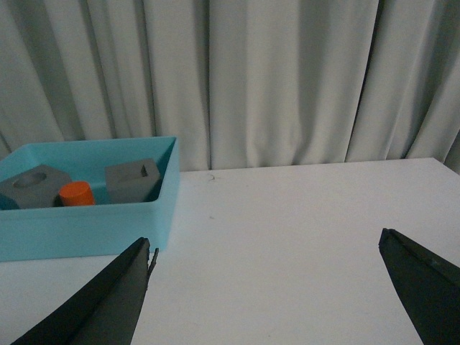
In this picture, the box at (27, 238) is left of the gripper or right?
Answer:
Hmm, left.
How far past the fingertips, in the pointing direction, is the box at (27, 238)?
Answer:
236 mm forward.
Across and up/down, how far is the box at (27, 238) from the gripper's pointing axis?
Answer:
Go 305 mm left and 218 mm down.
